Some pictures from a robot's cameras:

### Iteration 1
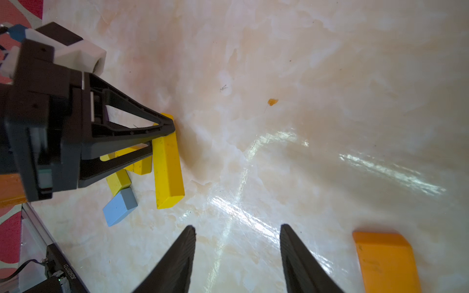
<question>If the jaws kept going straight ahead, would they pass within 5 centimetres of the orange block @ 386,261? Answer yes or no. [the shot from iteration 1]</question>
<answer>no</answer>

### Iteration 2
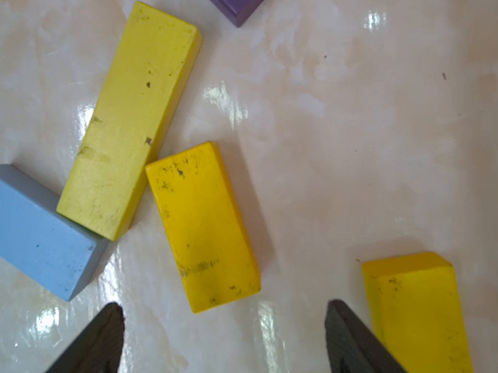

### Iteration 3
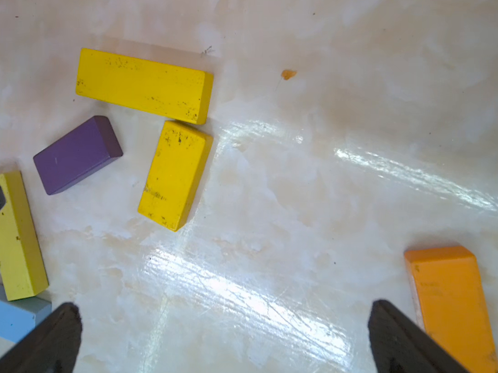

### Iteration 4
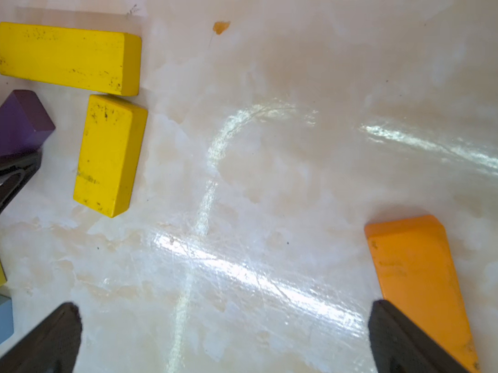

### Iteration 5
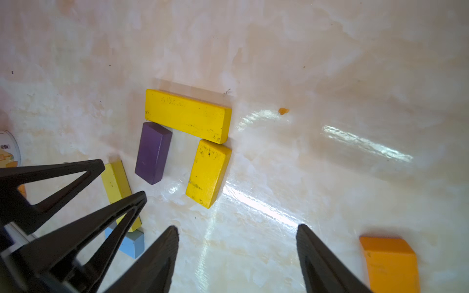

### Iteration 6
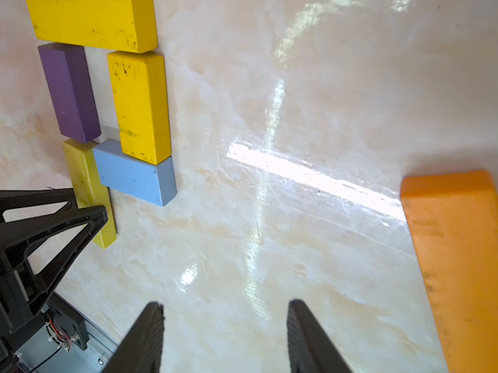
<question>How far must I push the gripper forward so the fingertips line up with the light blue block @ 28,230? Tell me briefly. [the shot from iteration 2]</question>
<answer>It's 4.3 centimetres.</answer>
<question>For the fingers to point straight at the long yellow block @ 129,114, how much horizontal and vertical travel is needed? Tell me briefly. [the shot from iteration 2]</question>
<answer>Approximately 3.9 centimetres to the left and 4.2 centimetres up.</answer>
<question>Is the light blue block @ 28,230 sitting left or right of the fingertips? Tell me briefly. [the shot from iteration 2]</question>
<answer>Should be left.</answer>
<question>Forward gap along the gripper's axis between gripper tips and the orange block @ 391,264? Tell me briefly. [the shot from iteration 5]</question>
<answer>Approximately 0.6 centimetres.</answer>
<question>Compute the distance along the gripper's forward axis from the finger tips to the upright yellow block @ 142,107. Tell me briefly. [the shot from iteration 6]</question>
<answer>Approximately 9.9 centimetres.</answer>
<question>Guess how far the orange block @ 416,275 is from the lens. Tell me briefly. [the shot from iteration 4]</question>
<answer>It's about 12.4 centimetres away.</answer>
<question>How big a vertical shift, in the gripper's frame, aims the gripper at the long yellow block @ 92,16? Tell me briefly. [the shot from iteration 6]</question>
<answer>That's 7.4 centimetres up, gripper frame.</answer>
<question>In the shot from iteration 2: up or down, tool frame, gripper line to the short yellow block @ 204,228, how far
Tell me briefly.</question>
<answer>Go 0.5 centimetres up.</answer>
